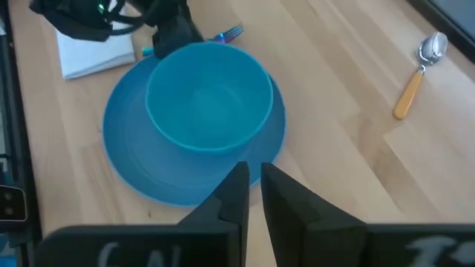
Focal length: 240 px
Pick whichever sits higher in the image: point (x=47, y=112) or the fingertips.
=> Point (x=47, y=112)
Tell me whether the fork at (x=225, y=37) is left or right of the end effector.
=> Left
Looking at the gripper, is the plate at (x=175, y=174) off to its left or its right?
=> Left
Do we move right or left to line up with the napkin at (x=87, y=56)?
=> Left
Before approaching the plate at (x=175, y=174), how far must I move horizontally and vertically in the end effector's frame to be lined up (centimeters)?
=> 9.5 cm left / 10.8 cm down
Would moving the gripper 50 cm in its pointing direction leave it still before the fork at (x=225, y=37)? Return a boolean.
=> False
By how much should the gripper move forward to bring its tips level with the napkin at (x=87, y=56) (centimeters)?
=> Approx. 31.4 cm
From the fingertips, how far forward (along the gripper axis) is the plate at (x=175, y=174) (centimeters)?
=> Approx. 18.7 cm
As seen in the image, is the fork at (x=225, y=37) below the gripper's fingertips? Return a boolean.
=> False
